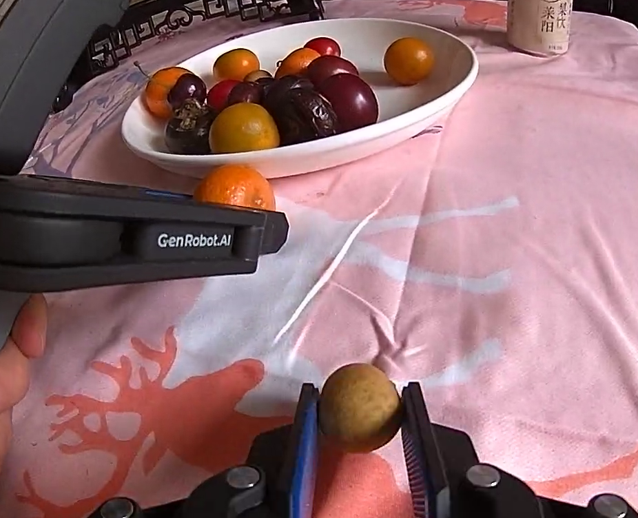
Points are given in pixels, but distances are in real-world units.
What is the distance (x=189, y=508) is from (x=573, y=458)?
0.11 meters

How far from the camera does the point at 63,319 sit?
0.639 ft

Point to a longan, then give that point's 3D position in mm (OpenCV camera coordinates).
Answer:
[359, 405], at (10, 38, 106)

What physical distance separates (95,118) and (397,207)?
36.7 centimetres

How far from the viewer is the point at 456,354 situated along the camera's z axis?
0.466 feet

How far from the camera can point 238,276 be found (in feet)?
0.63

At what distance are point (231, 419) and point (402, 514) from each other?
0.223 feet

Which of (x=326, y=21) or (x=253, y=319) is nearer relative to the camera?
(x=253, y=319)

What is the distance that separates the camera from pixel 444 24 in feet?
1.40

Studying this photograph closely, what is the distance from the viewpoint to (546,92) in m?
0.27

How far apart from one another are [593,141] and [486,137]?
72mm

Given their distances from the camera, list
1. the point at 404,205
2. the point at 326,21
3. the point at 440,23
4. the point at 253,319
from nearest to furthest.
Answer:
the point at 253,319 → the point at 404,205 → the point at 326,21 → the point at 440,23

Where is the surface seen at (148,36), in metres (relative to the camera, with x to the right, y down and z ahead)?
(-0.250, -0.319, 0.514)

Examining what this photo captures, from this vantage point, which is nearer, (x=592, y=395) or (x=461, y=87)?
(x=592, y=395)

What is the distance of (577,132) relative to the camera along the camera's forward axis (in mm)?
227

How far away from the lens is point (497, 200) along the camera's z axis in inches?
7.68

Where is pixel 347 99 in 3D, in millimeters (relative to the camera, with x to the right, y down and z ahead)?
(14, -88, 223)

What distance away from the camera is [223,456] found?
0.13 meters
